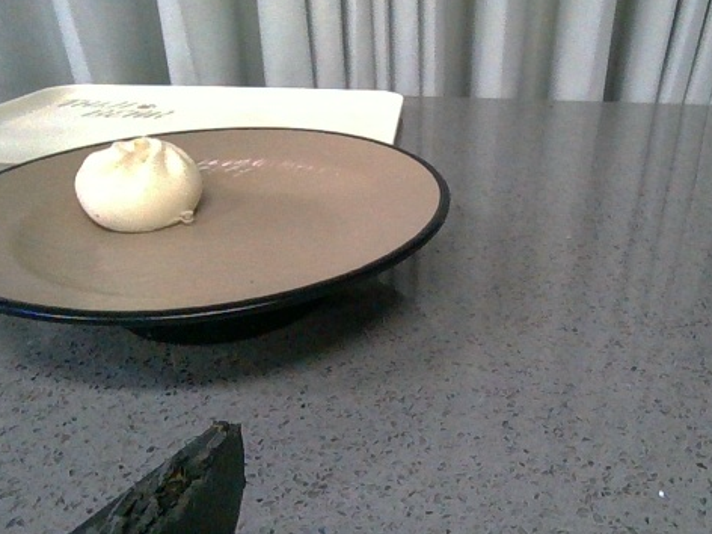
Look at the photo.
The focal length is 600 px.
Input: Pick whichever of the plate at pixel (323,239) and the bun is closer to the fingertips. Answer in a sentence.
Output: Of the two candidates, the plate and the bun, the one nearest the TCP is the plate.
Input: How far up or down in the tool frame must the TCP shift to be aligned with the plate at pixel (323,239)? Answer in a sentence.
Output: The gripper's vertical error to the plate at pixel (323,239), expressed in its own frame, is 49 mm down.
